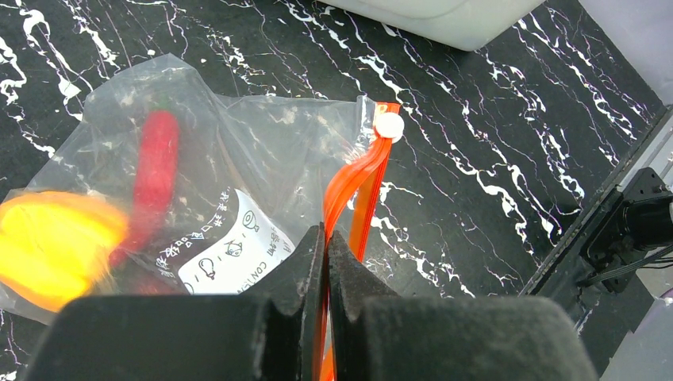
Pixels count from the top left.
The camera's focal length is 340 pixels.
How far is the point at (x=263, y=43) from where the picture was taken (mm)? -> 371
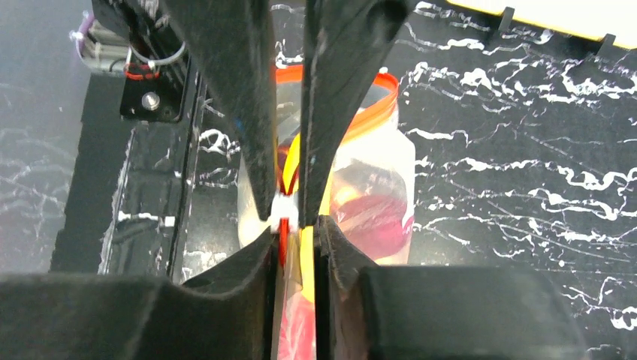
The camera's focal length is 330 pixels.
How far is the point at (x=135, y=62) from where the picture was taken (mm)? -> 388
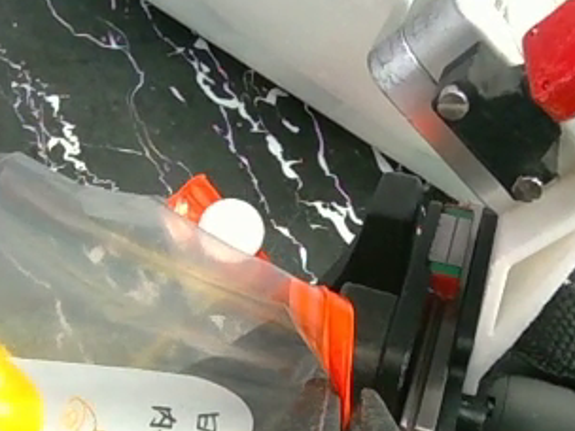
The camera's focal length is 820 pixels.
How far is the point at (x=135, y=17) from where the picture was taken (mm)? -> 463
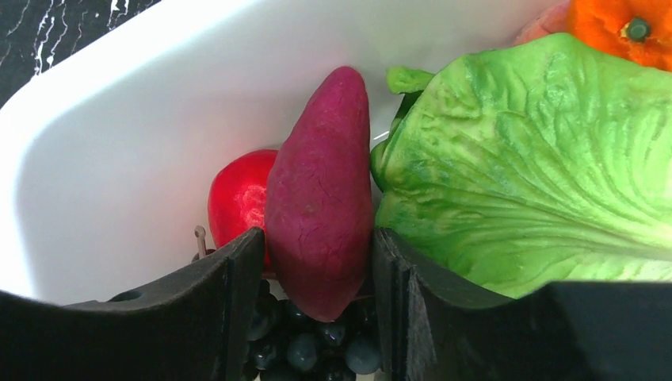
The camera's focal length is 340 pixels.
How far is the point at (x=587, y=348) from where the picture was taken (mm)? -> 31
